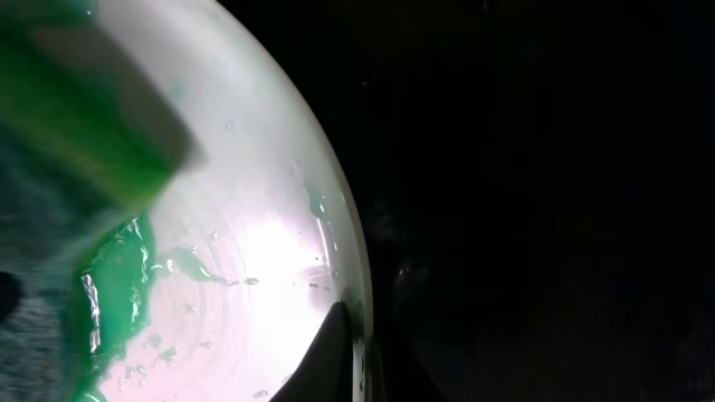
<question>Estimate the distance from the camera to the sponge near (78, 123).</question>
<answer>about 0.098m</answer>
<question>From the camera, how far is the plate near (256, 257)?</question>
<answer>about 0.099m</answer>
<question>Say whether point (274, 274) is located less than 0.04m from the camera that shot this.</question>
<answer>no</answer>
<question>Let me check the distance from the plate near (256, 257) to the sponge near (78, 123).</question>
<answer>about 0.061m</answer>
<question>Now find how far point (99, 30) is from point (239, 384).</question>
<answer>about 0.105m</answer>
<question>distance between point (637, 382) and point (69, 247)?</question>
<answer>about 0.161m</answer>
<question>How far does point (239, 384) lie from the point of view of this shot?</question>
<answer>about 0.111m</answer>
